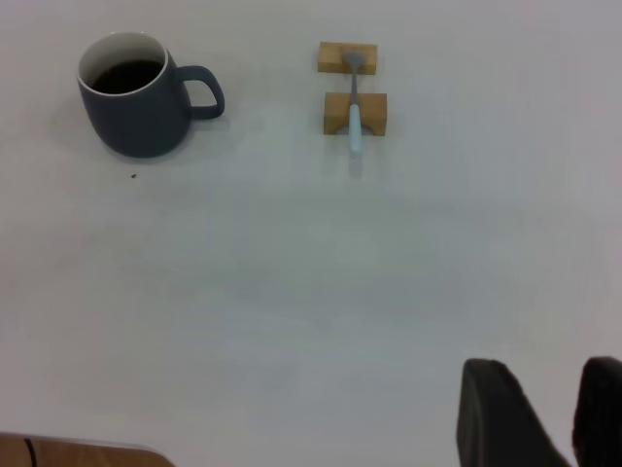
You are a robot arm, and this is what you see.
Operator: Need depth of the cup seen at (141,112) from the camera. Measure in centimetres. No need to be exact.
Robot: It's about 52 centimetres away.
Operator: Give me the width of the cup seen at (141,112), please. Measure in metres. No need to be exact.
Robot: Approximately 0.10 metres.
